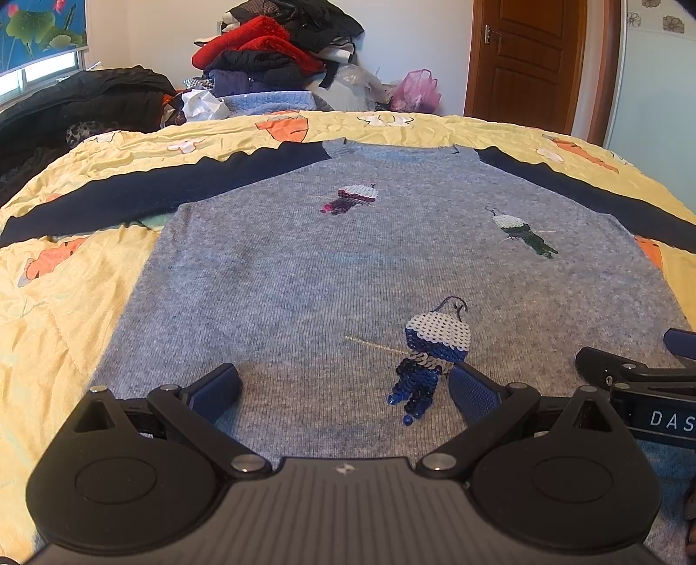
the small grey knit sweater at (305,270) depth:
197 mm.
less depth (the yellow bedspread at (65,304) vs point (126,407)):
Point (126,407).
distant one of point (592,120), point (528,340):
Point (592,120).
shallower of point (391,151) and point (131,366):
Point (131,366).
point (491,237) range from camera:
234 mm.
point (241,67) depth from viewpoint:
1262 mm.
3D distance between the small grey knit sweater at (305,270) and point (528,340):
137 mm.
